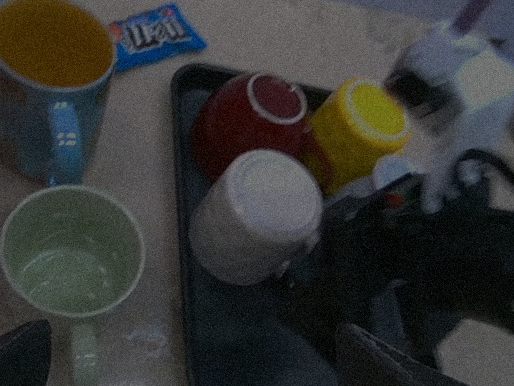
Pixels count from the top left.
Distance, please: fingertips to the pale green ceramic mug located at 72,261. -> Approx. 25.3 cm
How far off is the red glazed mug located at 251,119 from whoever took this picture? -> Approx. 41.0 cm
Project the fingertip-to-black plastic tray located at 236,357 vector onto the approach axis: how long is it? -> Approx. 12.2 cm
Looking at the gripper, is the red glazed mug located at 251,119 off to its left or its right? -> Right
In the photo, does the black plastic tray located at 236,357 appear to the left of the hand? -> No
